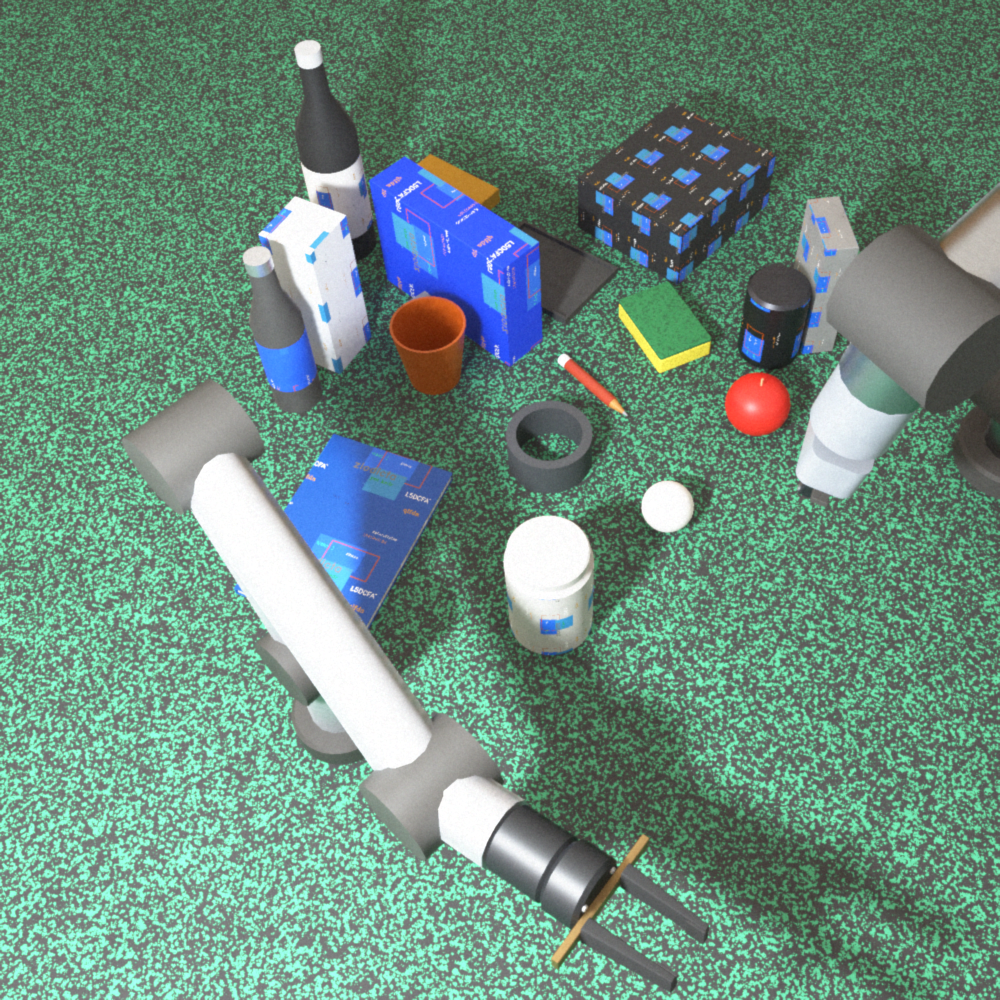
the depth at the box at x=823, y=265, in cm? 132 cm or so.
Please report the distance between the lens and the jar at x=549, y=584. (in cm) 112 cm.
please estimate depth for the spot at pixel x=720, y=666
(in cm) Close to 121 cm.
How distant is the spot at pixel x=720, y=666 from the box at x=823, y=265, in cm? Best guess: 47 cm.
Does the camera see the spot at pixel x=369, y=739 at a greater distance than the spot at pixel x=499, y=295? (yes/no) no
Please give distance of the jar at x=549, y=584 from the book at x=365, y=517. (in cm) Estimated: 30 cm.
